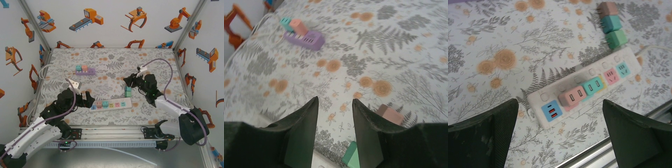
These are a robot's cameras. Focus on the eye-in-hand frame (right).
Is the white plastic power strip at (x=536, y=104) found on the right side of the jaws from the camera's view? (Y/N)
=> N
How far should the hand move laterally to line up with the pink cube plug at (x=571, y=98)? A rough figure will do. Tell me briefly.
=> From here, 2 centimeters to the right.
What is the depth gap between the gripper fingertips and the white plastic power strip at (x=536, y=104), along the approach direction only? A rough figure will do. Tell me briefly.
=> About 6 centimeters, forward only.
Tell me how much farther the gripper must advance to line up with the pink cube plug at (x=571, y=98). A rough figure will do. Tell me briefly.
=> Estimated 6 centimeters.
